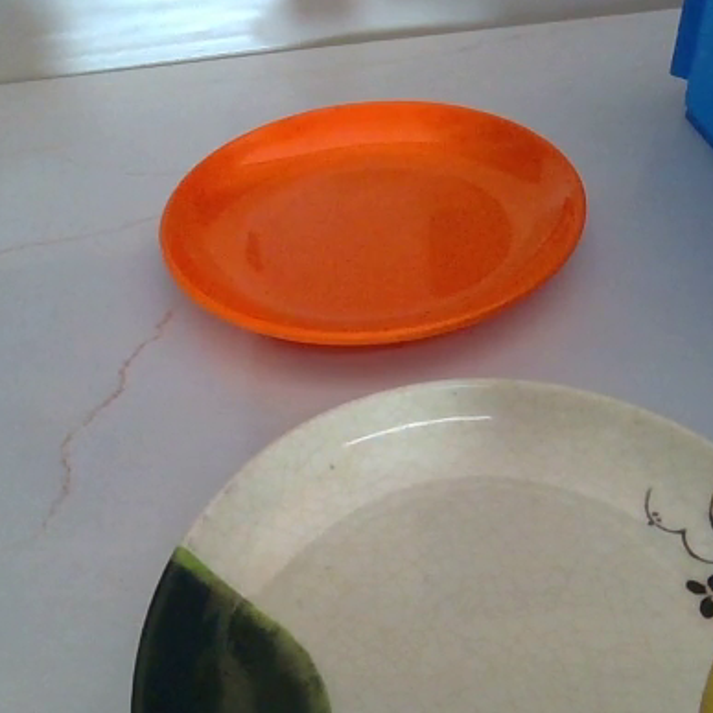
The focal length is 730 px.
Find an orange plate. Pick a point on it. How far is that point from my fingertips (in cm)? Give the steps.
Where the fingertips would meet: pixel (337, 690), depth ≈ 9.4 cm
Orange plate: pixel (363, 223), depth ≈ 27.6 cm
Ahead = object depth − fingertip depth = 27.6 − 9.4 = 18.2 cm
Right of the fingertips ≈ 1.3 cm
Down from the fingertips ≈ -11.0 cm
Total distance = √(ahead² + right² + down²) = √(18.2² + 1.3² + (-11.0)²) = 21.3 cm
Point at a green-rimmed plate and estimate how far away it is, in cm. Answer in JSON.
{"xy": [432, 638], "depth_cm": 16.2}
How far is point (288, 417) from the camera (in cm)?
21.7
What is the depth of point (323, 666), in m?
0.159
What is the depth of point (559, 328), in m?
0.231
